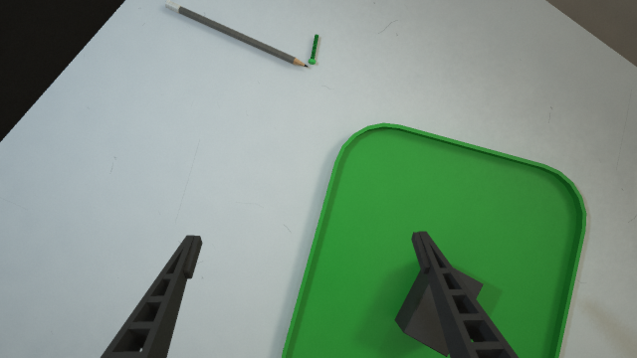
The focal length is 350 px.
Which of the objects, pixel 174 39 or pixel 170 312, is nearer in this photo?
pixel 170 312

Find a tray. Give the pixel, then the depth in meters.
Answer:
(470,220), 0.313 meters

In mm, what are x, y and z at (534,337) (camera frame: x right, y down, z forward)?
(190, 139, 305)

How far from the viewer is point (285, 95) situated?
32.4cm

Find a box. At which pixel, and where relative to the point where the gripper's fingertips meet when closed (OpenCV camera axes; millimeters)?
(424,313), offset (88, 83, 134)

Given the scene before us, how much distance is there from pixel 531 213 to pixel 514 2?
7.92 inches

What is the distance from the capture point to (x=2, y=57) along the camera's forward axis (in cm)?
39.4

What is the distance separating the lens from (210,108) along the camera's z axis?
322 mm

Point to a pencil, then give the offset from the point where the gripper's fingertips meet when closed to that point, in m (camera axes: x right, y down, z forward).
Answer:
(233, 33), offset (-0.074, -0.158, 0.182)

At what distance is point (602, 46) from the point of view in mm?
331

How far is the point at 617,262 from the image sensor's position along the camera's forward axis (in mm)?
314

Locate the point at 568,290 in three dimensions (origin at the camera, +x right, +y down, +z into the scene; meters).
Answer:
(0.217, 0.097, 0.302)

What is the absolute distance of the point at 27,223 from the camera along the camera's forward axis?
31.3 cm

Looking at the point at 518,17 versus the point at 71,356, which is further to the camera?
the point at 518,17

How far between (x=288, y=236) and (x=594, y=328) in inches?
11.21

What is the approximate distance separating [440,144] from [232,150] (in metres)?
0.191

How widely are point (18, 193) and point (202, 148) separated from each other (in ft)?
0.558

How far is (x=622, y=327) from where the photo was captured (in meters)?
0.310

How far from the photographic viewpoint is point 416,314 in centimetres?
27.4

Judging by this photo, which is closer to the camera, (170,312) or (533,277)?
(170,312)

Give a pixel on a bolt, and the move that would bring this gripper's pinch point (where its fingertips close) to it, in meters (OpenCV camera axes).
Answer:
[314,50], offset (0.000, -0.143, 0.183)
